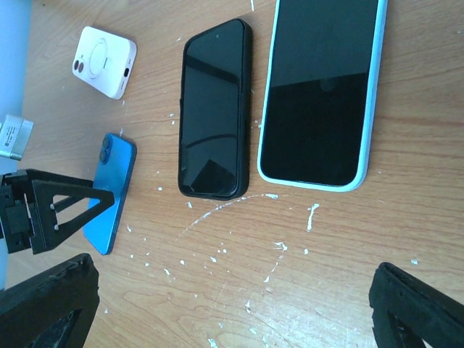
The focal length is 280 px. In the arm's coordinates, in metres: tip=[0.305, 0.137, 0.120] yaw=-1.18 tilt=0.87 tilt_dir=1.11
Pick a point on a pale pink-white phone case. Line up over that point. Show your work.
Pale pink-white phone case: at (105, 52)
Where the gripper would land: (343, 240)
Gap right in the picture ≈ -0.288 m
Gap up in the picture ≈ 0.228 m
Picture right, in the arm's axes = (cos(yaw), sin(yaw)) = (cos(-1.18), sin(-1.18)) = (0.381, -0.925)
Picture up, in the arm's axes = (-sin(yaw), cos(yaw)) = (0.925, 0.381)
Move = gap right * picture right + gap up * picture up = -0.288 * (0.381, -0.925) + 0.228 * (0.925, 0.381) = (0.101, 0.353) m
Goal = tip + move = (0.305, 0.137) + (0.101, 0.353) = (0.406, 0.490) m
Distance to move = sqrt(0.101^2 + 0.353^2) = 0.367 m
Lined up before moving (within 0.02 m)? 0.367 >= 0.02, so no
